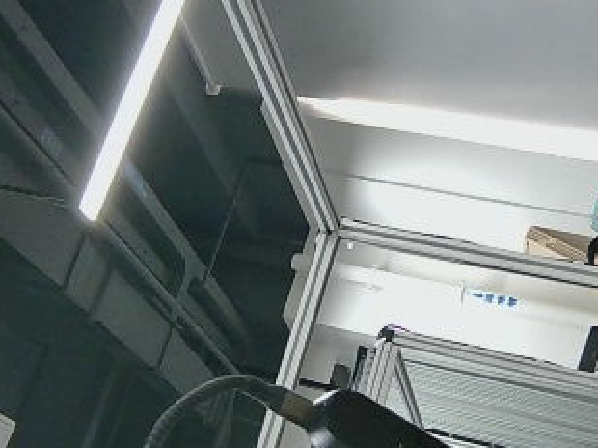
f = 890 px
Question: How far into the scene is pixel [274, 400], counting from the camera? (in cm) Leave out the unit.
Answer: 37.5

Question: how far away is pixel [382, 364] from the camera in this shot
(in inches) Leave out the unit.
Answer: 84.5

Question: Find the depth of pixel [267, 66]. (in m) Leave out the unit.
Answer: 1.107

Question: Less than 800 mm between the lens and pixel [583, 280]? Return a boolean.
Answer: False

